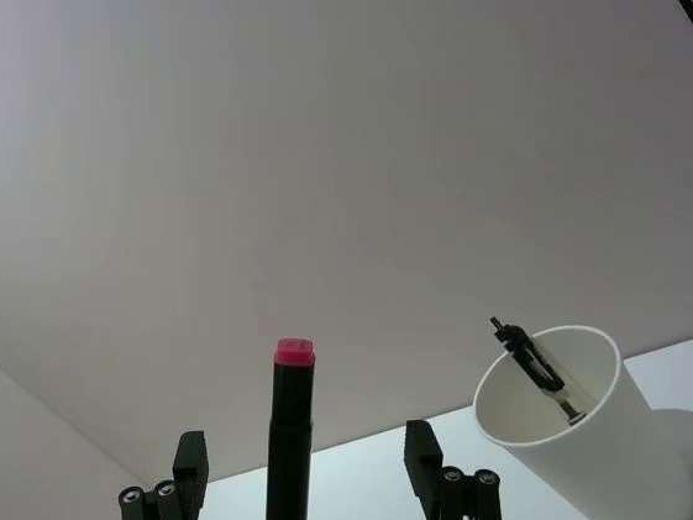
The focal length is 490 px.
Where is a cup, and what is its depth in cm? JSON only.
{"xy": [576, 432], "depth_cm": 23.9}
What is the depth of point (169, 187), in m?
0.443
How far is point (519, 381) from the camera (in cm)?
31.5
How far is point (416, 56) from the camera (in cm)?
30.5
